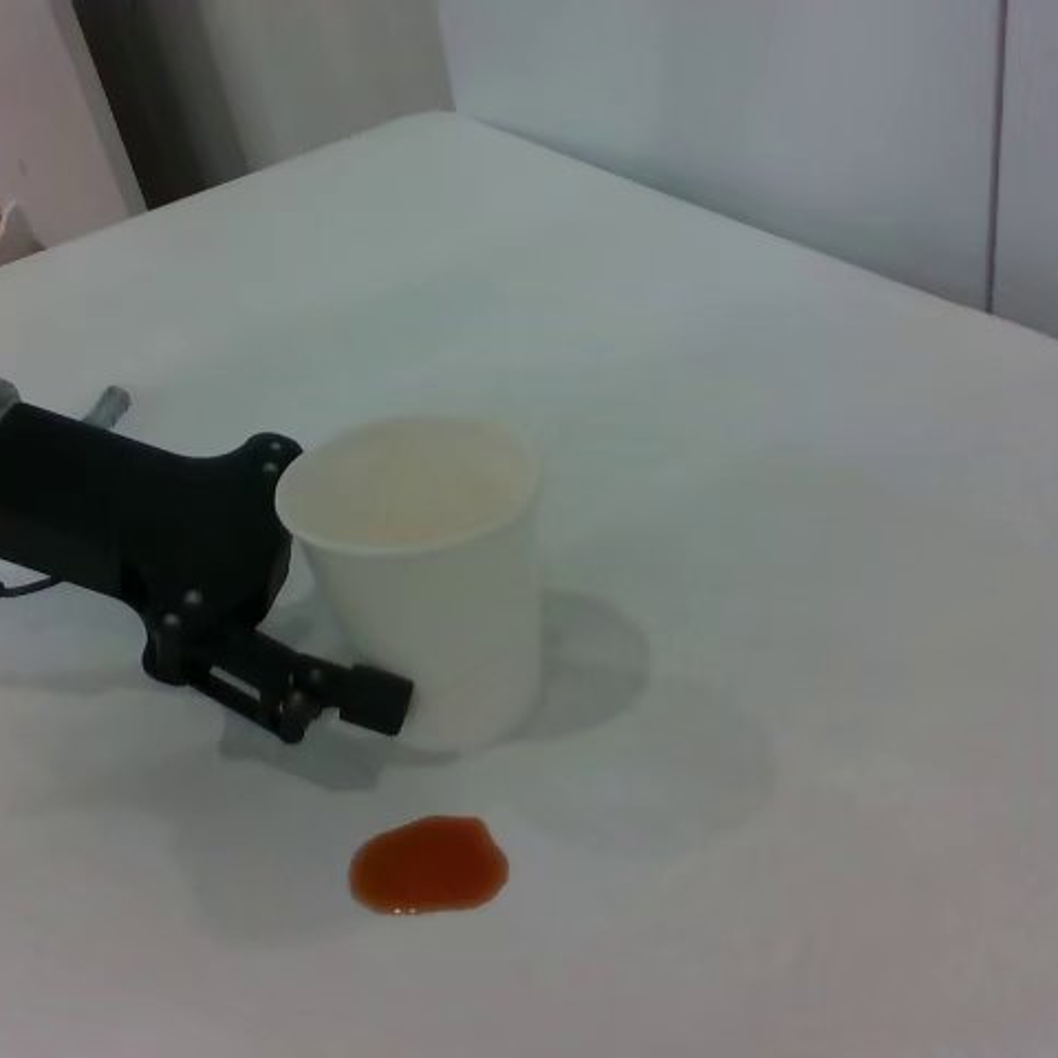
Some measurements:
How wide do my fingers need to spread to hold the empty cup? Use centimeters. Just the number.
6.3

